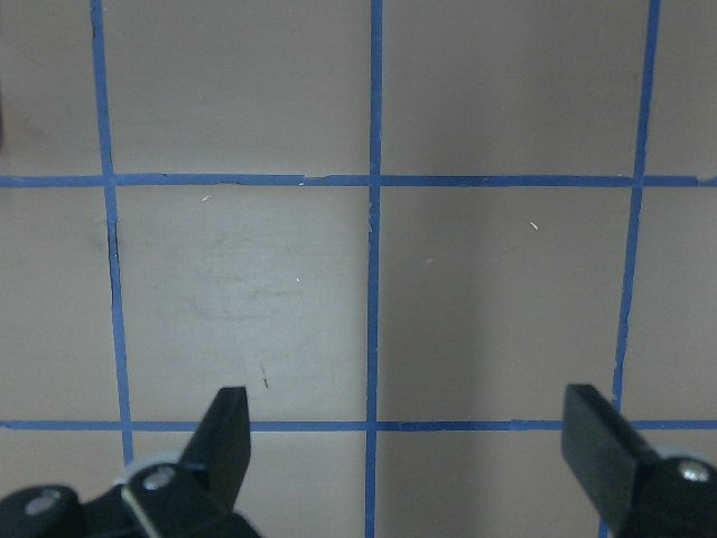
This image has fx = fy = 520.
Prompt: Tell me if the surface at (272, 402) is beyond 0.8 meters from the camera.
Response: nope

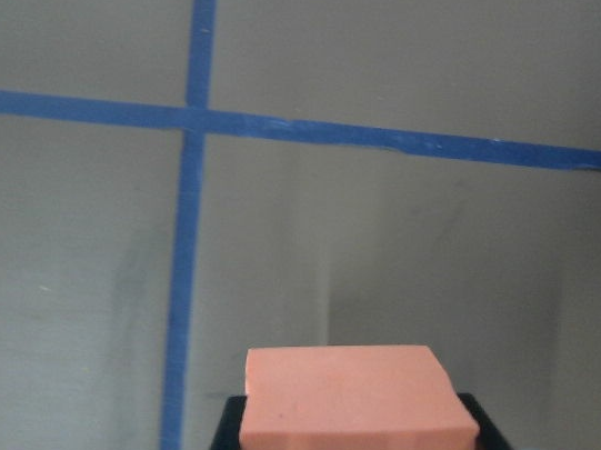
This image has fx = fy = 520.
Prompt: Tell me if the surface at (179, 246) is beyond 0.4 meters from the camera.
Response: nope

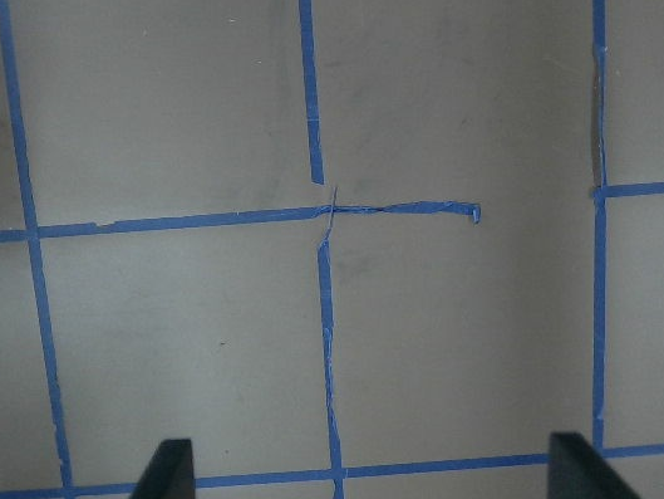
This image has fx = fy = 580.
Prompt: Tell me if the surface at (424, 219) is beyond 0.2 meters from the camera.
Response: yep

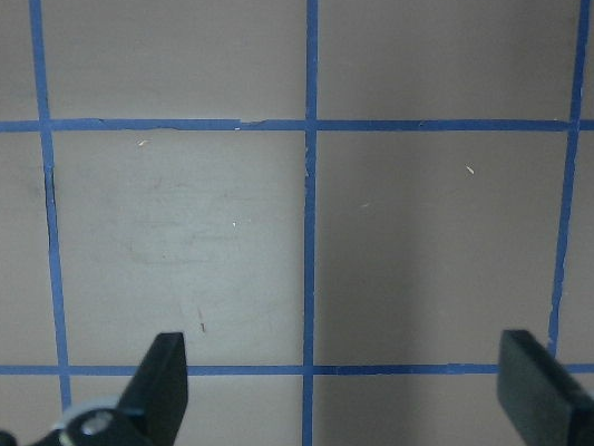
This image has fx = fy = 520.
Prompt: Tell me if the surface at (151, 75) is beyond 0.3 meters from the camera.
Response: yep

